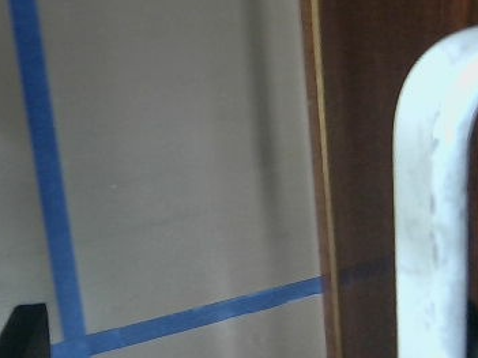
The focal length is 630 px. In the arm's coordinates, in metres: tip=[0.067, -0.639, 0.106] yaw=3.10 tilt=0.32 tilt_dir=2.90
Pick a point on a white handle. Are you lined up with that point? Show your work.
White handle: pixel (429, 223)
Spot straight below the gripper: (136, 183)
Gap right in the image ≈ 0.027 m
Gap up in the image ≈ 0.035 m (measured in the arm's xy plane; from this camera angle, the point appears below the landing spot)
Image right, in the arm's axes = (cos(yaw), sin(yaw)) = (cos(3.10), sin(3.10)) = (-0.999, 0.042)
Image up, in the arm's axes = (-sin(yaw), cos(yaw)) = (-0.042, -0.999)
Move = gap right × image right + gap up × image up = 0.027 × (-0.999, 0.042) + 0.035 × (-0.042, -0.999) = (-0.028, -0.034) m
Goal = tip + move = (0.067, -0.639) + (-0.028, -0.034) = (0.039, -0.673) m
Distance to move = √((-0.028)² + (-0.034)²) = 0.044 m
Lined up (within 0.02 m)? 0.044 ≥ 0.02, so no
